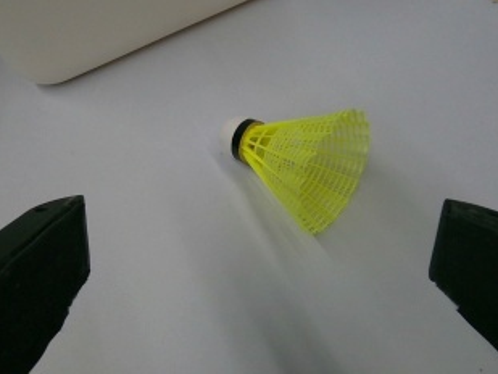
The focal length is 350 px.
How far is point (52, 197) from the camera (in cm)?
22.5
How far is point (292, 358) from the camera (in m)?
0.16
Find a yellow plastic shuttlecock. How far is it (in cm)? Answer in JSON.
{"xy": [305, 153], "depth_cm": 15.6}
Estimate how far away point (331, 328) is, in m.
0.17
